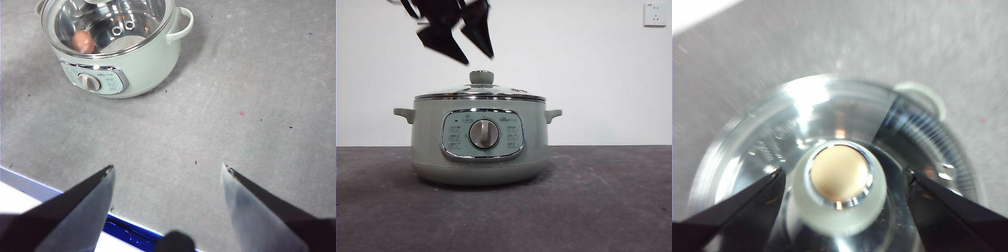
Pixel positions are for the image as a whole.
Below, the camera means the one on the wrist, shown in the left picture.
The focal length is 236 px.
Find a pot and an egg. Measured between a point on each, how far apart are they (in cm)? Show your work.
Pot: at (131, 68), depth ~ 39.6 cm
Egg: at (83, 41), depth ~ 45.3 cm
Difference across the image ~ 11.8 cm
Depth difference = 45.3 - 39.6 = 5.7 cm
Total distance = sqrt(difference across the image**2 + depth difference**2) = sqrt(11.8**2 + 5.7**2) = 13.1 cm
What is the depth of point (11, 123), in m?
0.49
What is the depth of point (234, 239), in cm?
36.2
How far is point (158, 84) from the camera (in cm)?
47.1
